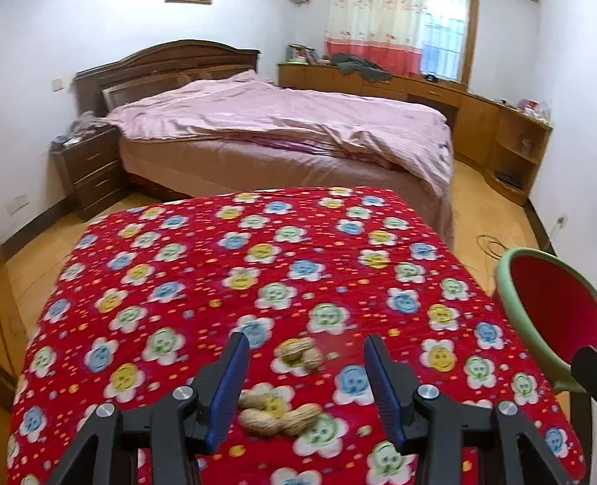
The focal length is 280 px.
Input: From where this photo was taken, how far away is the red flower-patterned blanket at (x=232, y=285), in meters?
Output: 0.291
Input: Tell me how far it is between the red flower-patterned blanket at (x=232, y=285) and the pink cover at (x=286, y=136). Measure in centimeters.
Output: 87.4
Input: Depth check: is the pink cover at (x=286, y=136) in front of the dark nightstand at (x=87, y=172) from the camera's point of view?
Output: Yes
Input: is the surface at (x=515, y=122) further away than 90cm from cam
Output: Yes
